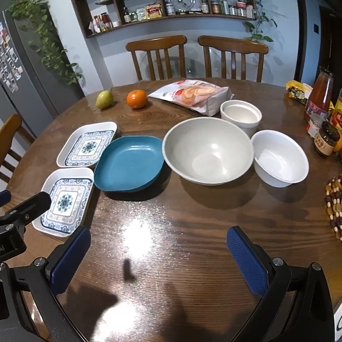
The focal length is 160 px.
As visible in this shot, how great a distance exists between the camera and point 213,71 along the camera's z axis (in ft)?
3.870

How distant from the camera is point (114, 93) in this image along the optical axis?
558 millimetres

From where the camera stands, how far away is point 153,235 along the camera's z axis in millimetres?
223

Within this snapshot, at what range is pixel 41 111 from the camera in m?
0.930

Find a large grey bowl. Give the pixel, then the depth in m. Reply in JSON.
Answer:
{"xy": [208, 150], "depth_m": 0.293}

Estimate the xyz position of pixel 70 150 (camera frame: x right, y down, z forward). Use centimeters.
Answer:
(-26.3, -5.9, 36.7)

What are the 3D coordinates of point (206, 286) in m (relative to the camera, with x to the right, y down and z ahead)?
(0.049, 0.149, 0.169)

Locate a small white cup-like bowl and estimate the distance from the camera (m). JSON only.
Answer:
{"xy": [241, 114], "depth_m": 0.308}

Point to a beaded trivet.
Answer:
[336,214]

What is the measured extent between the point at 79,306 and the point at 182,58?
1303 millimetres

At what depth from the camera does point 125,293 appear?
0.169 meters

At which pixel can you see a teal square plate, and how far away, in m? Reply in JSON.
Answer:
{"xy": [130, 163], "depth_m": 0.308}

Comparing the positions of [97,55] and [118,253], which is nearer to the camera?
[118,253]

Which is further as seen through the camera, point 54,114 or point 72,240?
point 54,114

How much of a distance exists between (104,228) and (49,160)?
30.2 centimetres

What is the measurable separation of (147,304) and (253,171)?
10.74 inches

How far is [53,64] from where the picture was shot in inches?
32.22

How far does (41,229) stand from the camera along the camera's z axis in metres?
0.239

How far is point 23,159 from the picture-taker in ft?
1.356

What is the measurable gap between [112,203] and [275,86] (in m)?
0.701

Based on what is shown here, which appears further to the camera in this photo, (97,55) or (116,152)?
(97,55)
